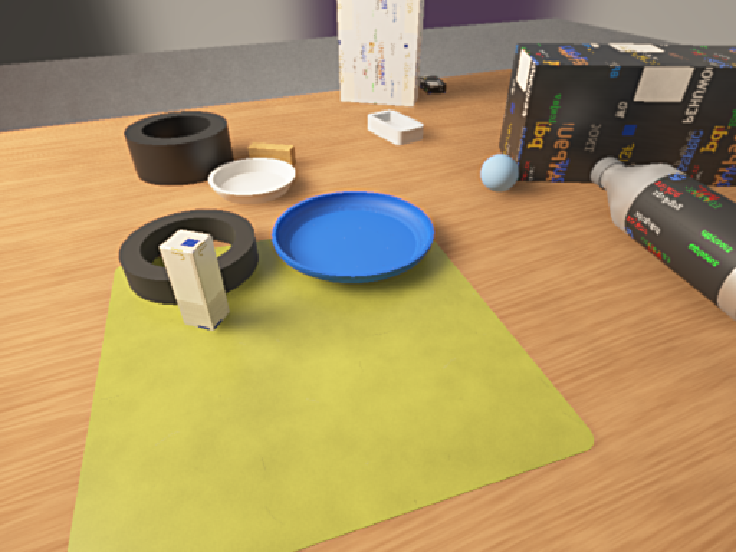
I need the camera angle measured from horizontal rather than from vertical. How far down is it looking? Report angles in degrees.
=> 37
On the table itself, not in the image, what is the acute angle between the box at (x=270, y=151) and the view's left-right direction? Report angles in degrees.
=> 11
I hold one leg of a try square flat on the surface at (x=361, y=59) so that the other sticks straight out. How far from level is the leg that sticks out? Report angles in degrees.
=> 0
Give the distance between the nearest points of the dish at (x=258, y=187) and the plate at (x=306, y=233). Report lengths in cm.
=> 4.6
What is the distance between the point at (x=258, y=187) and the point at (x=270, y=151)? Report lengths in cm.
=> 6.2
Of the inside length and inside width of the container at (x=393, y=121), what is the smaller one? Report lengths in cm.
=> 3.4
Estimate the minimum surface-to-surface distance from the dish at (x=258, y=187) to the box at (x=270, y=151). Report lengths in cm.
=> 1.0
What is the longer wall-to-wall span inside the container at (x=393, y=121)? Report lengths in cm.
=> 7.0
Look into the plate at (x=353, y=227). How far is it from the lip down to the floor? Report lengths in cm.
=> 1.4
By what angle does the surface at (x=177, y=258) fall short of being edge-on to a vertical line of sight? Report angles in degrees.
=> 1
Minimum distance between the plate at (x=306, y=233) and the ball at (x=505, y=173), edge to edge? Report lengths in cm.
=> 10.1
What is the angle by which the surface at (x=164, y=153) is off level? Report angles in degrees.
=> 89
